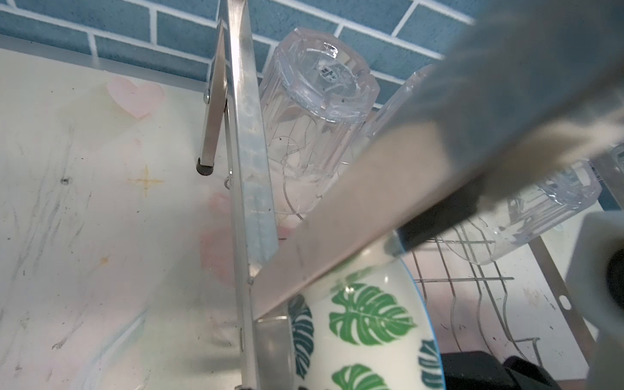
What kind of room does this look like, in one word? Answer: Kitchen
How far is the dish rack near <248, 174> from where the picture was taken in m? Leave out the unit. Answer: 0.094
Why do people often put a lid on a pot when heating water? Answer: A lid keeps heat in, so the water boils sooner.
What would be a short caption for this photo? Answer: Clear glasses and leaf-patterned dishware on a metal rack
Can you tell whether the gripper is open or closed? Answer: No, too little of the gripper can be clearly made out to tell whether it is open or closed.
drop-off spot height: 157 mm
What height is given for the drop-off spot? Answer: The drop-off spot height is given as 157 mm.
